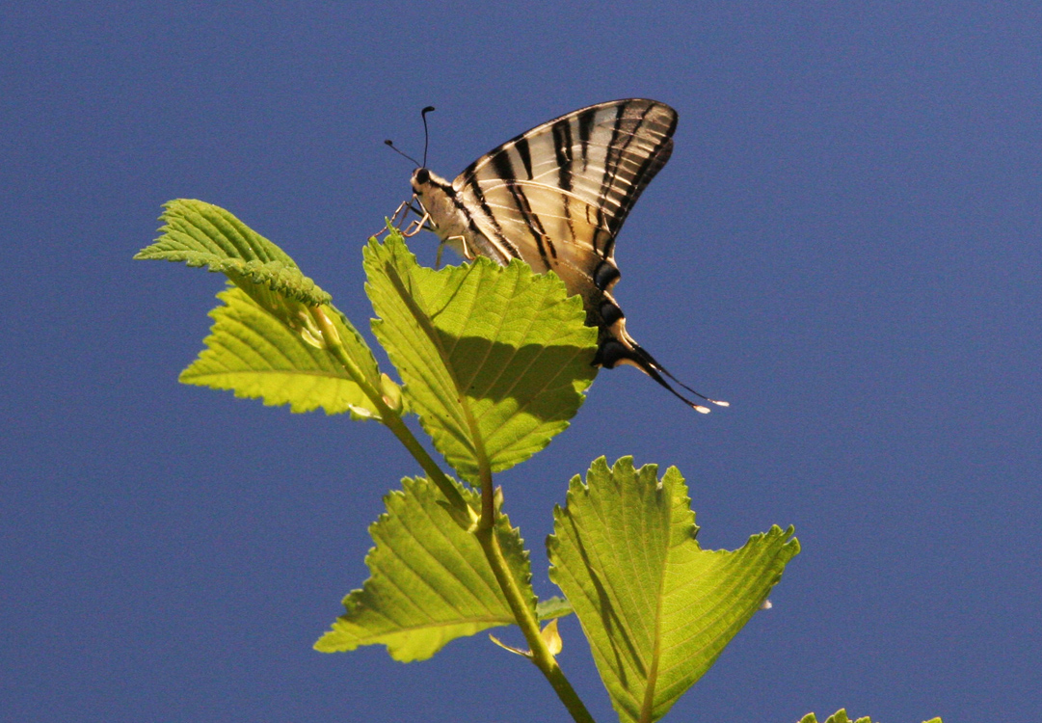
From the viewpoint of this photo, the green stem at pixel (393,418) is 8.4in away.
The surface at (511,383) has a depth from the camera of 8.2in.
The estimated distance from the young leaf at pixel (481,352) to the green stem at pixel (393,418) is 0.8in.
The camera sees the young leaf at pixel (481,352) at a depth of 8.1in.
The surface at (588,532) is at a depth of 8.5in.
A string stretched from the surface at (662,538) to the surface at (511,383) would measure 1.5in.
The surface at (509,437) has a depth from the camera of 8.4in.
